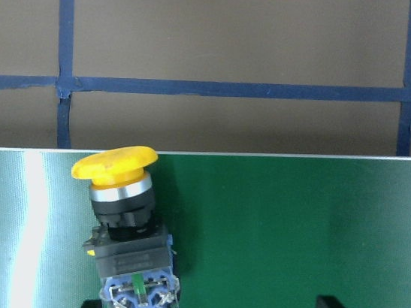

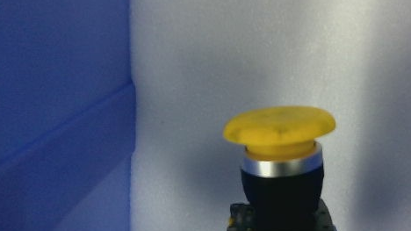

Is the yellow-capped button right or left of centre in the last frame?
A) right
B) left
A) right
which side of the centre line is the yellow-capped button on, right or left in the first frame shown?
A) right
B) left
B) left
